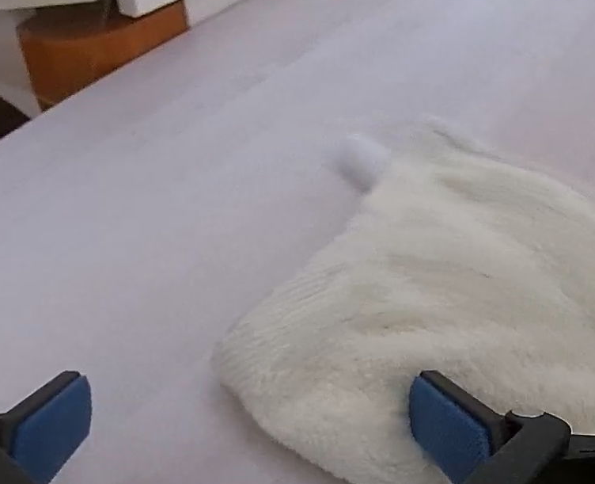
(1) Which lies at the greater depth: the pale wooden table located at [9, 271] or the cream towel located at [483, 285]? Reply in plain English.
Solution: The pale wooden table is farther.
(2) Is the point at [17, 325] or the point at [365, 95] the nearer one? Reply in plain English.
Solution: The nearer one is the point at [17, 325].
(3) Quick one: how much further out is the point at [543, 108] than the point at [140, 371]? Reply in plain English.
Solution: Depth difference is 3.7in.
